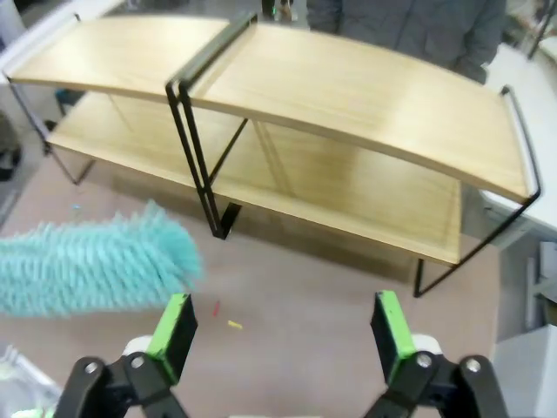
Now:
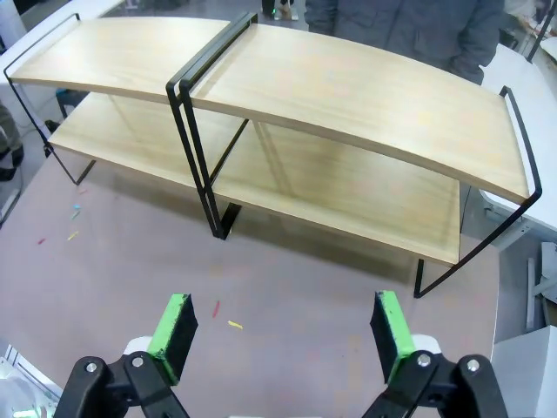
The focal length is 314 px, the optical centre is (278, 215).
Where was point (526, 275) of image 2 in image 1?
[526, 275]
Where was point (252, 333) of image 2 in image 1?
[252, 333]
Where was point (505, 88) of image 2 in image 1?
[506, 86]
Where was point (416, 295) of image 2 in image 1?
[416, 295]
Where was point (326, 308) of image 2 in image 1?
[327, 308]
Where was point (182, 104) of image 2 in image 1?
[181, 104]
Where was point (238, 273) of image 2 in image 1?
[238, 273]
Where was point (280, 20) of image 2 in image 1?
[280, 21]
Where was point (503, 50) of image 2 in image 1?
[504, 50]
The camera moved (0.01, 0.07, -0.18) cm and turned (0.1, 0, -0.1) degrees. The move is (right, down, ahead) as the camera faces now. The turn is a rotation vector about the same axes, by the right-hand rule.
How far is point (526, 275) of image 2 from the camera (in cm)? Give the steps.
In image 1: (526, 275)
Lens distortion: too large to triangulate
Depth by eye ≈ 156.4 cm
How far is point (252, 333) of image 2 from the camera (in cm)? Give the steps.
In image 1: (252, 333)
Lens distortion: too large to triangulate
Depth by eye ≈ 52.3 cm
